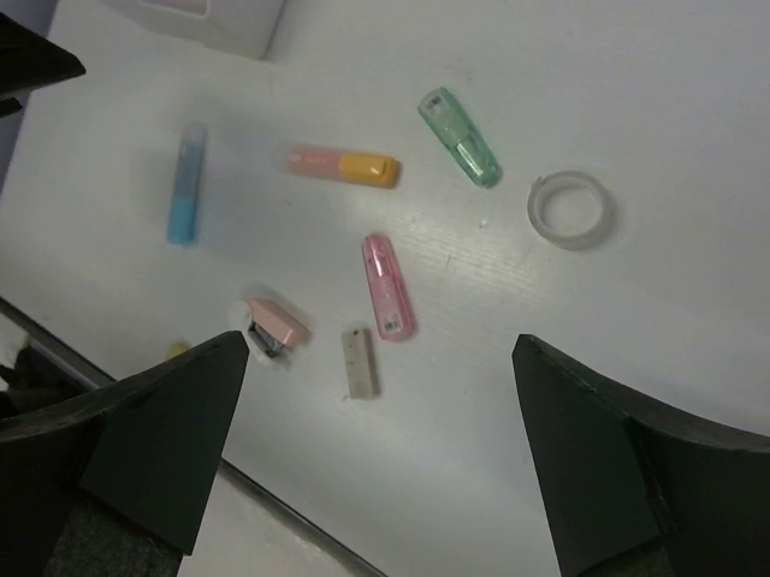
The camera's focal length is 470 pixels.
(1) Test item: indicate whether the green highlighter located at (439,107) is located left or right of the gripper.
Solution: right
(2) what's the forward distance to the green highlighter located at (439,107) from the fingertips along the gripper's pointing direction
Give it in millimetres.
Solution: 248 mm
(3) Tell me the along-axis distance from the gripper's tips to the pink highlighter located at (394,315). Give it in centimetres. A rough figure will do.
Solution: 13 cm
